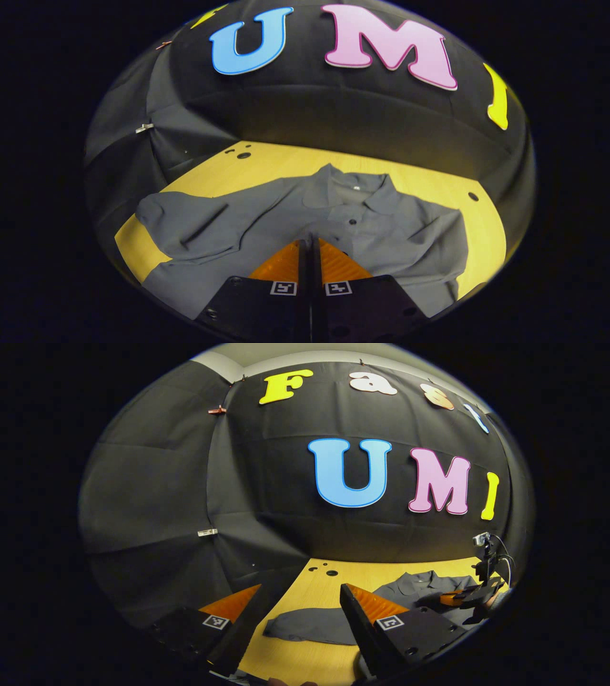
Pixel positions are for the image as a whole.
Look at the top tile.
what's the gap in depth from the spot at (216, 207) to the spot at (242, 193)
Approx. 0.073 metres
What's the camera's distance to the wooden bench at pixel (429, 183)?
Approx. 0.369 metres
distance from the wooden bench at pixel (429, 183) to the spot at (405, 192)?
Approx. 0.128 metres
